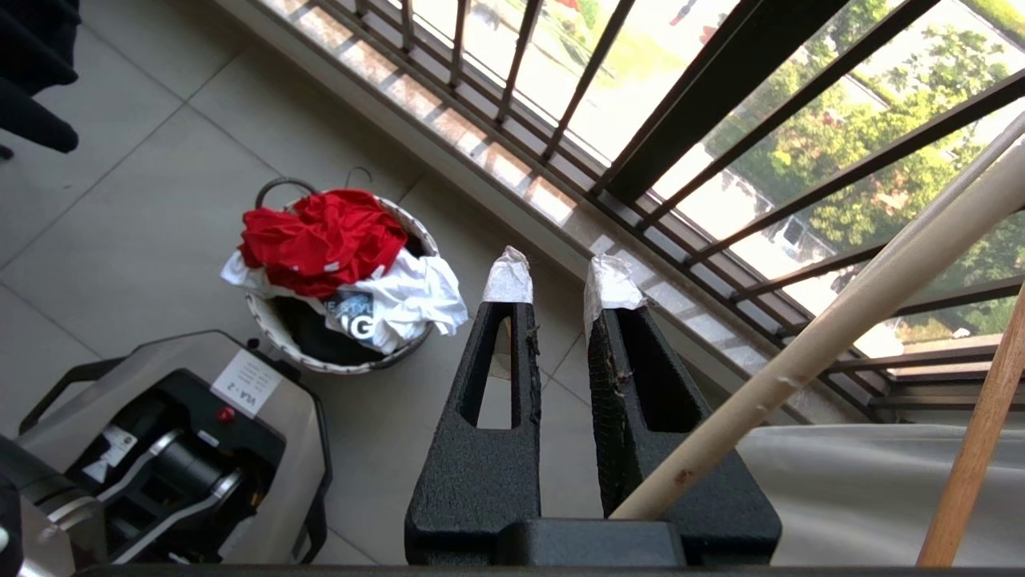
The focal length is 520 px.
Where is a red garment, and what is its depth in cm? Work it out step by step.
Location: (318, 247)
Edges: (247, 264), (400, 226)
Size in pixels = sqrt((400 - 247)**2 + (264 - 226)**2) = 158 px
True size ~ 29.2 cm
Distance = focal length * true size / size in pixels = 520 * 29.2 / 158 = 96.1 cm
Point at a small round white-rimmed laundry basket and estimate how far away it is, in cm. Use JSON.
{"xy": [261, 307], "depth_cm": 98.5}
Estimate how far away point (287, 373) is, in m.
1.07
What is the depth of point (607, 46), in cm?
77.7
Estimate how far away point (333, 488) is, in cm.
126.7
